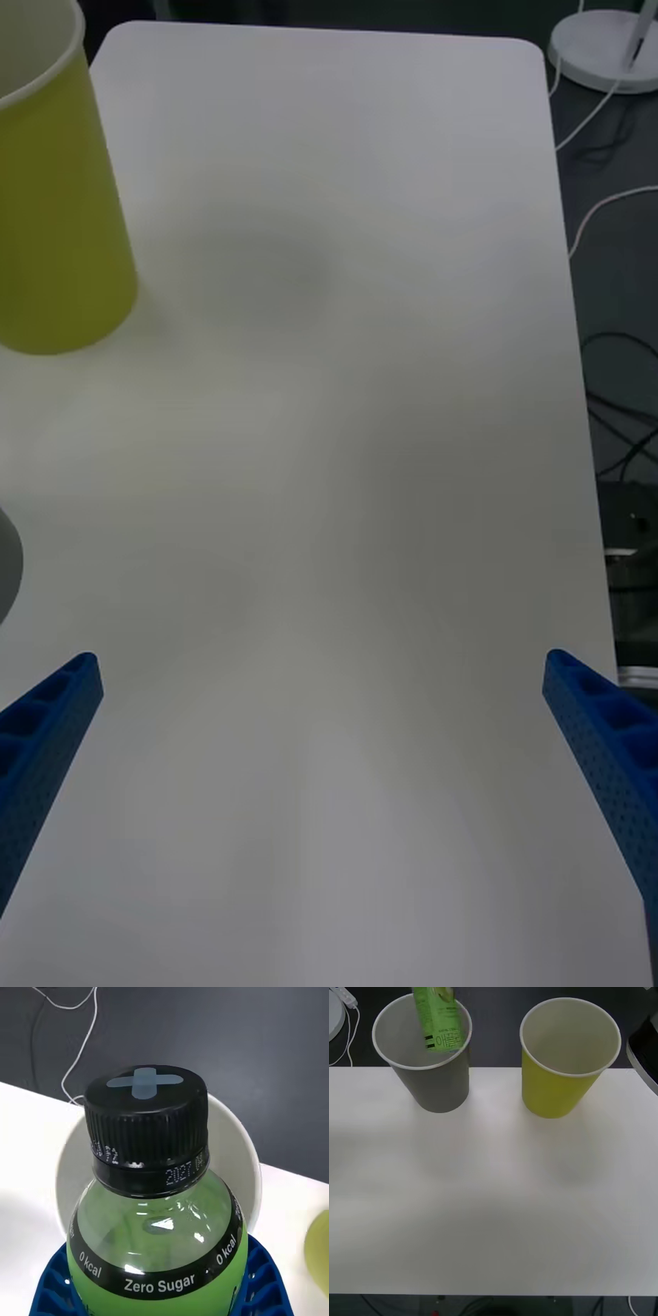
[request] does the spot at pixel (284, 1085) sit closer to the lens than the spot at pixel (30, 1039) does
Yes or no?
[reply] yes
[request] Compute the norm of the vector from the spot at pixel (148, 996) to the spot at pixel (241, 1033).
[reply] 0.50m
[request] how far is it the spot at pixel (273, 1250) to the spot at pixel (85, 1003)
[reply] 1.45m
